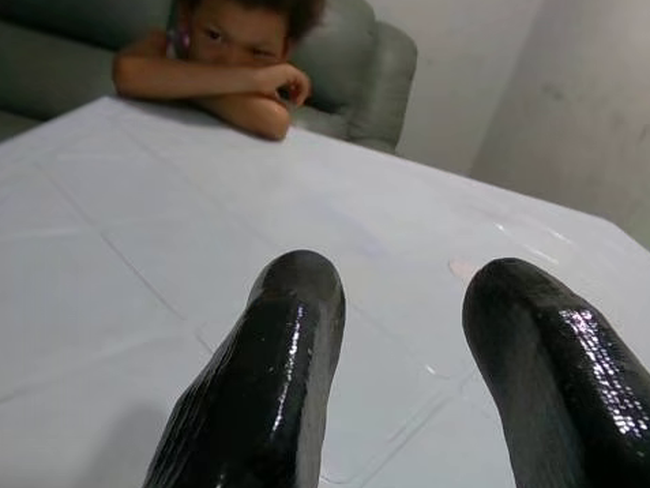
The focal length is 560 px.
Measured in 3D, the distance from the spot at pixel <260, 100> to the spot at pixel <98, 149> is 279 millimetres.
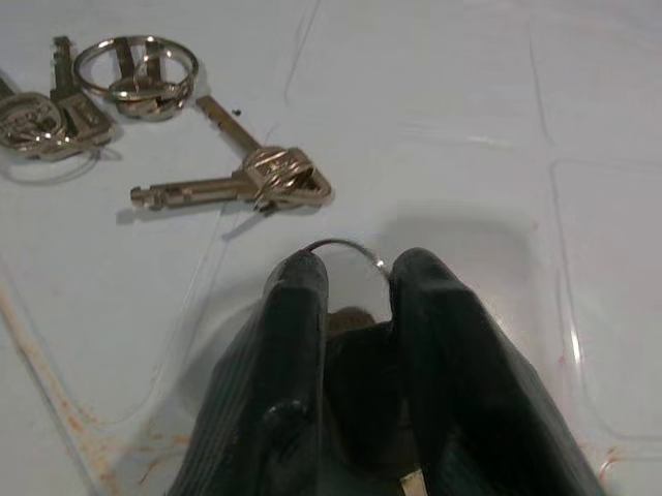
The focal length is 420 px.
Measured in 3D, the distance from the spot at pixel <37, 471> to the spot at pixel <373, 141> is 133 millimetres.
